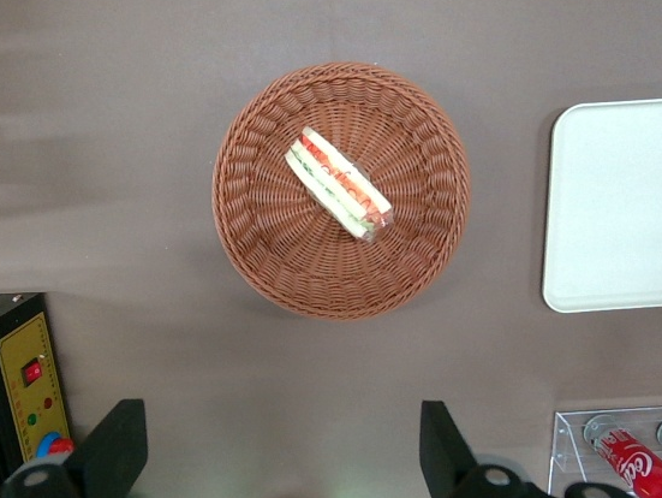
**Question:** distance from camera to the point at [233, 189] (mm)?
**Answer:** It's 538 mm away.

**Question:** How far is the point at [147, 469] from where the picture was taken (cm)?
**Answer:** Looks like 67 cm.

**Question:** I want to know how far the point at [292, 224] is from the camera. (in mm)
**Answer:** Approximately 576 mm.

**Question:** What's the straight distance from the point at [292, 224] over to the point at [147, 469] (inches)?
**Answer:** Around 17 in, point to point.

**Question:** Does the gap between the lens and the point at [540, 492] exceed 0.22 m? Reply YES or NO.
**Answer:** NO.

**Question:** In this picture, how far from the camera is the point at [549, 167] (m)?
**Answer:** About 0.58 m from the camera.

